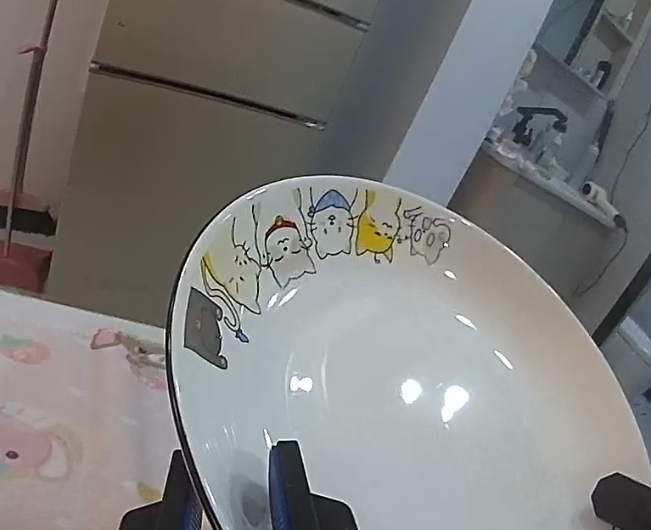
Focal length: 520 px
Can you tell me which is farther away, the spot at 557,129 or the spot at 509,434? Answer in a sentence.
Between the spot at 557,129 and the spot at 509,434, the greater distance from the camera belongs to the spot at 557,129.

Would you say the spot at 126,156 sits under 2 metres away from the camera?
yep

From this vantage point, how far off is the spot at 464,312? Round it. Answer in a sentence.
The camera is separated from the spot at 464,312 by 0.2 metres.

I need to know which of the spot at 648,365 and the spot at 501,62 is farther from the camera. Answer in a sentence.
Between the spot at 501,62 and the spot at 648,365, the one that lies farther from the camera is the spot at 648,365.

how far away is the spot at 628,151 from the camera in this shot
Round it. Answer in a sentence.
Relative to the camera, the spot at 628,151 sits at a depth of 1.9 metres.

How far is it from the spot at 464,312 over to the spot at 648,365? Round it. Answer in a sentence.
The spot at 464,312 and the spot at 648,365 sit about 2.5 metres from each other.

